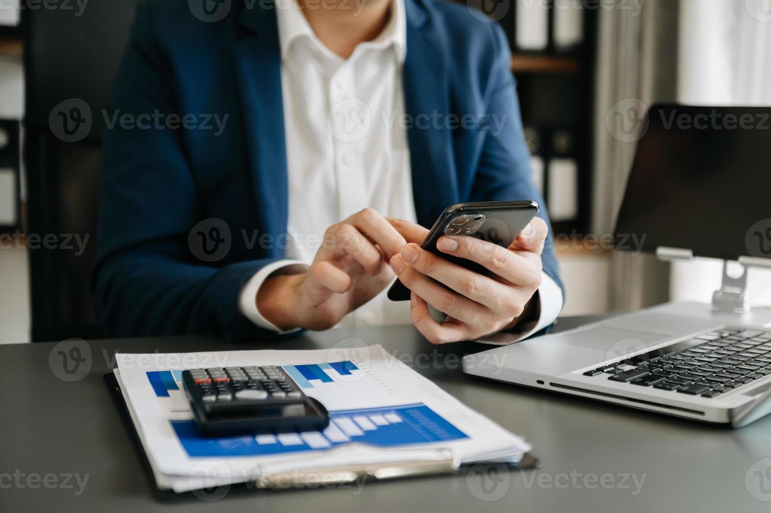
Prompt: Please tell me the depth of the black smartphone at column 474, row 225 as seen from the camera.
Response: 96.0 cm

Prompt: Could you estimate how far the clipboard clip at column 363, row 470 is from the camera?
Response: 75.1 cm

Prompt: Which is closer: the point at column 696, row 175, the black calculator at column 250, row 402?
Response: The black calculator at column 250, row 402

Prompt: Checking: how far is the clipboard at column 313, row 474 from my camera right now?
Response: 74.3 cm

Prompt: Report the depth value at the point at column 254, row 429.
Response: 78.9 cm

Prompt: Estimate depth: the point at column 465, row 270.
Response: 101.6 cm

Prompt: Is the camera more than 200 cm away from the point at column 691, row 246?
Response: Nope

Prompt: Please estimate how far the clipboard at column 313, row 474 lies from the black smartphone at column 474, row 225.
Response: 30.1 cm

